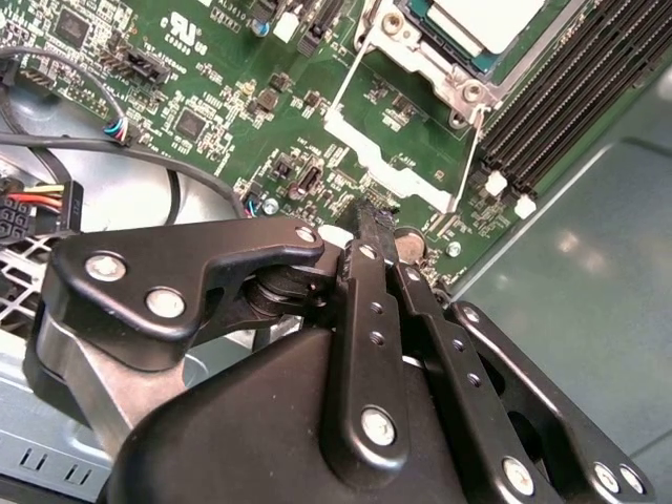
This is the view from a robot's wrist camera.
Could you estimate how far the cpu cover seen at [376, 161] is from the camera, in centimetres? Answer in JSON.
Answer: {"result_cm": 20.3}
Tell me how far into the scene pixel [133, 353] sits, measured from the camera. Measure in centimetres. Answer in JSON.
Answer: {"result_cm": 6.6}
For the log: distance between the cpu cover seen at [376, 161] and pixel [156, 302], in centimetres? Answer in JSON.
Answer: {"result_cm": 15.2}
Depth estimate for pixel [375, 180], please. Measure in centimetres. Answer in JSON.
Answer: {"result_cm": 20.7}
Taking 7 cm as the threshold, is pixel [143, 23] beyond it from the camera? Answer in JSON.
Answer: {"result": true}
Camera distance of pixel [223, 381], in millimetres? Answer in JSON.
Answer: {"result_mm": 66}
